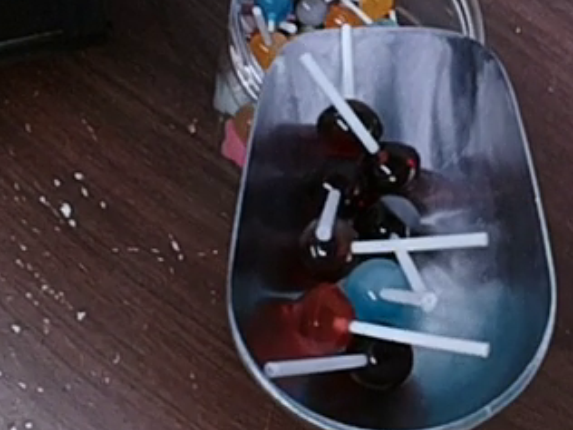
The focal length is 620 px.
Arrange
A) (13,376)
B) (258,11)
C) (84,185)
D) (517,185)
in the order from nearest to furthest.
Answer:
(517,185) < (258,11) < (13,376) < (84,185)

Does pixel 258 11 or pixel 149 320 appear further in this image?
pixel 149 320

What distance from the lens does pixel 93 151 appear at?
0.26 m

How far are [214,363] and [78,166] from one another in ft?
0.33

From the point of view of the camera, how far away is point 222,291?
0.26 meters

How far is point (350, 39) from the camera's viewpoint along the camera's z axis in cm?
14.4

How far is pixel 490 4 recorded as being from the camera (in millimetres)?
310

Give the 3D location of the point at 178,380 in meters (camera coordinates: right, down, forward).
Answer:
(-0.045, 0.068, 0.247)

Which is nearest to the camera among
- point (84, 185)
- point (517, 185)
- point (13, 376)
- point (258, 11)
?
point (517, 185)

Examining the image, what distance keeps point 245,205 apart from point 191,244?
14.3 centimetres

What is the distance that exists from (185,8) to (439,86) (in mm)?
176

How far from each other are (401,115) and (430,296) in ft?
0.14

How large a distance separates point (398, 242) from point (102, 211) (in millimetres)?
160

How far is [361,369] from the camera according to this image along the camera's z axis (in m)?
0.12

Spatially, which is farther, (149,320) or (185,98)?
(185,98)

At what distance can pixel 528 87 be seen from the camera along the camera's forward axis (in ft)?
0.99

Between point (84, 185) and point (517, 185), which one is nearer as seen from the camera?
point (517, 185)

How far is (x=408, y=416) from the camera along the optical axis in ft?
0.34

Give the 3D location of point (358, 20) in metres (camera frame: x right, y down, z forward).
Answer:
(0.027, -0.076, 0.231)

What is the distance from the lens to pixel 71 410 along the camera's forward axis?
237mm

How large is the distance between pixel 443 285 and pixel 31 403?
0.614ft

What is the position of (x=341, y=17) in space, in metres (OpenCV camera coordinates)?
(0.020, -0.076, 0.228)

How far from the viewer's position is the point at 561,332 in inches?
10.97
